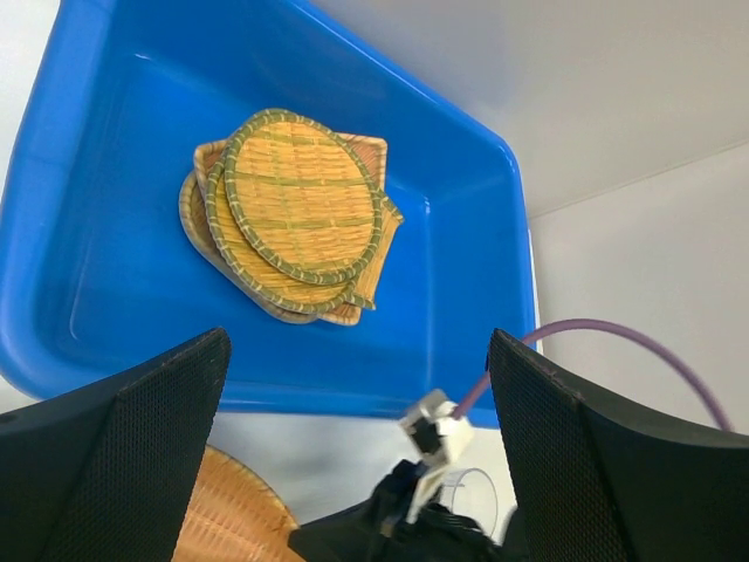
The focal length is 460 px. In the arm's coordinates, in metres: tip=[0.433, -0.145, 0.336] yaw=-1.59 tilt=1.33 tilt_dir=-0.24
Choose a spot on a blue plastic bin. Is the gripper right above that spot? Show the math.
Blue plastic bin: pixel (144, 81)
Where the gripper would land: (106, 406)
Offset right in the image: about -0.032 m, after correcting for the viewing angle (in raw pixels, the point is right of the landing spot)
Offset up in the image: about 0.306 m
Image right, in the arm's axes = (cos(yaw), sin(yaw)) = (cos(-1.59), sin(-1.59)) = (-0.019, -1.000)
Image up, in the arm's axes = (-sin(yaw), cos(yaw)) = (1.000, -0.019)
Move = offset right * image right + offset up * image up = -0.032 * (-0.019, -1.000) + 0.306 * (1.000, -0.019) = (0.307, 0.026) m
New position = tip + move = (0.433, -0.145) + (0.307, 0.026) = (0.740, -0.119) m
Length of the move = sqrt(0.307^2 + 0.026^2) = 0.308 m
Lined up (within 0.02 m)? 0.308 >= 0.02, so no
